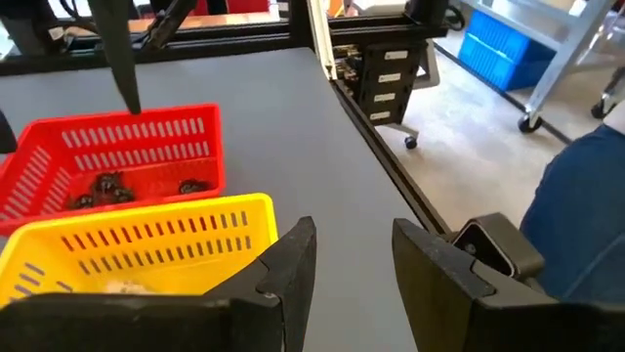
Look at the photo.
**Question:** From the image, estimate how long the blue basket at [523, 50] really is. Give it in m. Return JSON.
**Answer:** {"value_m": 0.562}

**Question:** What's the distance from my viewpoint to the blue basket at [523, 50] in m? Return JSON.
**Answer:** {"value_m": 1.989}

